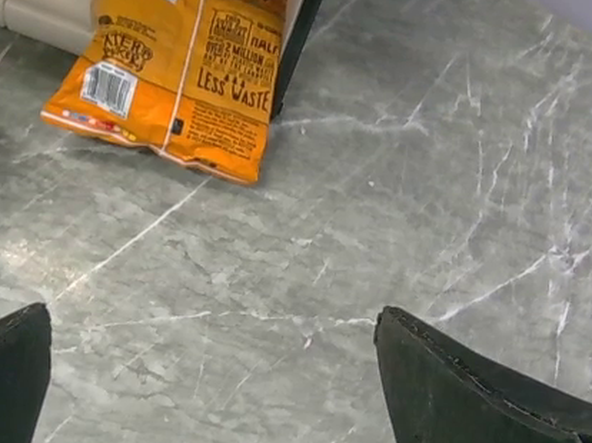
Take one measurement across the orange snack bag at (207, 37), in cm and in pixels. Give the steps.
Actual size ≈ 15.0 cm
Endpoints: (94, 4), (278, 59)
Size in the image = √((278 − 94)² + (59 − 4)²) = 192 px
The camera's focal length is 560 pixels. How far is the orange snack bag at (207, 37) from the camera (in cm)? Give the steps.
Depth = focal length × actual size ÷ size in the image = 560 × 15.0 ÷ 192 = 43.8 cm
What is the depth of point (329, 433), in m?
0.442
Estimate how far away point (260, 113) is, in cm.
44.9
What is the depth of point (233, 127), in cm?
43.7
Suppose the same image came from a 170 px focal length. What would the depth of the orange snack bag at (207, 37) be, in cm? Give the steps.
Depth = focal length × actual size ÷ size in the image = 170 × 15.0 ÷ 192 = 13.3 cm
